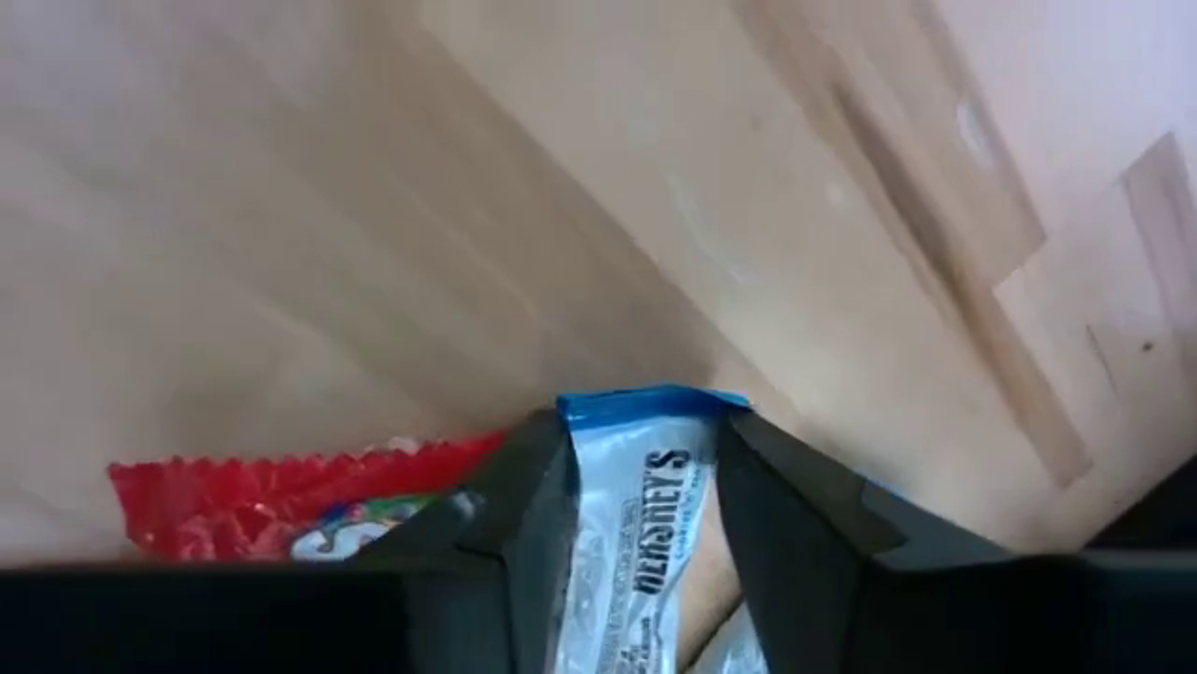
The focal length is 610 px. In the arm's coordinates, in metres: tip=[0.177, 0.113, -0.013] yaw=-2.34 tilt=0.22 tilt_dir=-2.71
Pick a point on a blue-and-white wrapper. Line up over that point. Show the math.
Blue-and-white wrapper: pixel (642, 515)
Where the gripper would land: (655, 437)
Error right in the picture: about -0.006 m
Error up in the picture: about -0.006 m
Picture right, in the arm's axes = (cos(yaw), sin(yaw)) = (cos(-2.34), sin(-2.34)) = (-0.696, -0.718)
Picture up, in the arm's axes = (-sin(yaw), cos(yaw)) = (0.718, -0.696)
Move = error right * picture right + error up * picture up = -0.006 * (-0.696, -0.718) + (-0.006) * (0.718, -0.696) = (0.000, 0.008) m
Goal = tip + move = (0.177, 0.113) + (0.000, 0.008) = (0.177, 0.121) m
Length of the move = sqrt(0.000^2 + 0.008^2) = 0.008 m
Lined up to begin with (within 0.02 m)? 0.008 < 0.02, so yes
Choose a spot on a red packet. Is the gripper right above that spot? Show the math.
Red packet: pixel (283, 506)
Where the gripper would land: (655, 437)
Error right in the picture: about -0.057 m
Error up in the picture: about 0.006 m (measured in the arm's xy plane; from this camera angle, the point appears below the landing spot)
Picture right, in the arm's axes = (cos(yaw), sin(yaw)) = (cos(-2.34), sin(-2.34)) = (-0.696, -0.718)
Picture up, in the arm's axes = (-sin(yaw), cos(yaw)) = (0.718, -0.696)
Move = error right * picture right + error up * picture up = -0.057 * (-0.696, -0.718) + 0.006 * (0.718, -0.696) = (0.044, 0.037) m
Goal = tip + move = (0.177, 0.113) + (0.044, 0.037) = (0.221, 0.150) m
Length of the move = sqrt(0.044^2 + 0.037^2) = 0.057 m
Lined up (within 0.02 m)? 0.057 >= 0.02, so no
